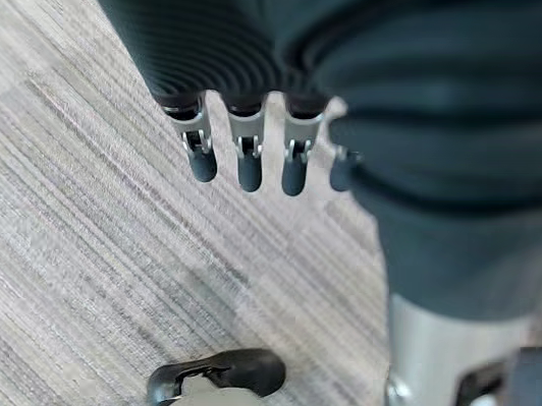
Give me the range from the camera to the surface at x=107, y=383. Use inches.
~16 inches

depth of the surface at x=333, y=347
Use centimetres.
~45 centimetres

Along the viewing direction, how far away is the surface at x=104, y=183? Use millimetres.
~483 millimetres

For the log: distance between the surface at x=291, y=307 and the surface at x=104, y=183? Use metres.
~0.32 metres

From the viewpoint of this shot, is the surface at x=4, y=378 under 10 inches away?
No

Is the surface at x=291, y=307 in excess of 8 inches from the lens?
Yes

